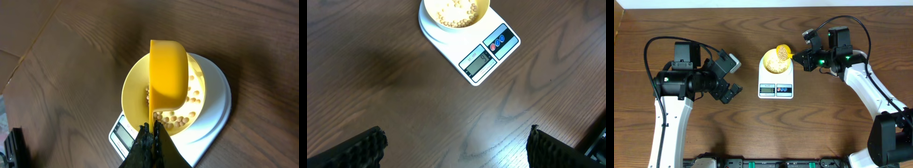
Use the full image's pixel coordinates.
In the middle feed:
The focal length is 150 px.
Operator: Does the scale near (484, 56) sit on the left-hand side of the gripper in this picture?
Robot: no
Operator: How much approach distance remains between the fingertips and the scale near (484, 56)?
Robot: 25.1 centimeters
